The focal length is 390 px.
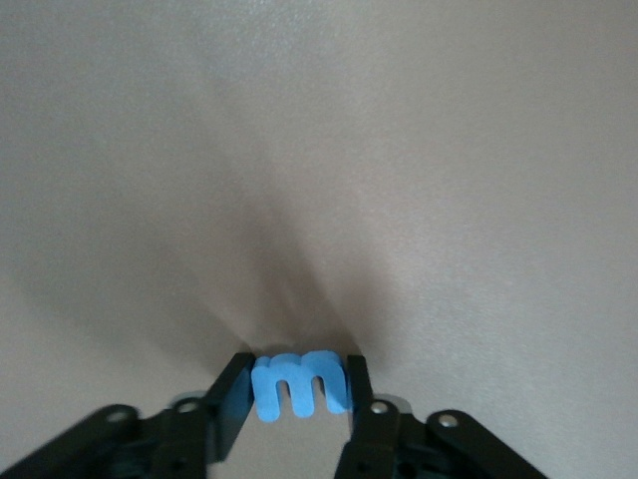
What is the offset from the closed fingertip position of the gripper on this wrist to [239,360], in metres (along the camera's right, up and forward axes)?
(-0.022, 0.016, -0.013)

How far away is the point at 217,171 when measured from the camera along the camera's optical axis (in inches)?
5.56

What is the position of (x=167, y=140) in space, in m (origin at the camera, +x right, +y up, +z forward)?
(-0.056, 0.037, 0.139)

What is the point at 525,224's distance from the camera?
0.14m

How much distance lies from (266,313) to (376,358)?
0.155ft

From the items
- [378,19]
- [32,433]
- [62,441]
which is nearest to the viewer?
[62,441]

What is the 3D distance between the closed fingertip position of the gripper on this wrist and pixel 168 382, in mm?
53

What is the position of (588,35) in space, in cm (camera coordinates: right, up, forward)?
(9.3, 7.3, 13.4)

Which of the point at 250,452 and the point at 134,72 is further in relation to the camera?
the point at 250,452

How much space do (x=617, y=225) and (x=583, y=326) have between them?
42 millimetres

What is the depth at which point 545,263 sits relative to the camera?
0.15 meters

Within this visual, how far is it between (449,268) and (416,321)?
0.080ft

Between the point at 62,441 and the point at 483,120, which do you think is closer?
the point at 62,441

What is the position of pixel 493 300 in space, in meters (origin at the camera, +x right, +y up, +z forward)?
(0.067, -0.022, 0.150)

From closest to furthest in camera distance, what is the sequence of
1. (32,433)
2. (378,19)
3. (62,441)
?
(62,441) → (378,19) → (32,433)

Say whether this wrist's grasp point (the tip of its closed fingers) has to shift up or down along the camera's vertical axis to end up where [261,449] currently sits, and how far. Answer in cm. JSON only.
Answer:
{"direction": "down", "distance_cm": 2.4}

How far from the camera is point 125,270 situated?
14.7 cm

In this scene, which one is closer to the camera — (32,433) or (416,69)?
(416,69)

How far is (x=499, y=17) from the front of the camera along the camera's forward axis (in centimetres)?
13.3

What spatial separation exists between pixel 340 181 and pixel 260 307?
0.06 meters

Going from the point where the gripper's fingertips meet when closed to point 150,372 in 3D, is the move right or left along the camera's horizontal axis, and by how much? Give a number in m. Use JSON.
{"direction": "left", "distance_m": 0.059}

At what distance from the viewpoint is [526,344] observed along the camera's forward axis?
0.15 metres

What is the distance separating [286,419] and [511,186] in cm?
12.7

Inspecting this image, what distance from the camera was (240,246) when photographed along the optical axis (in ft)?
0.48

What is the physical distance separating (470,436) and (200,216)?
11.3 cm

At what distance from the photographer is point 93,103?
137 millimetres

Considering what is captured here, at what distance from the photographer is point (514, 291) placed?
150 millimetres
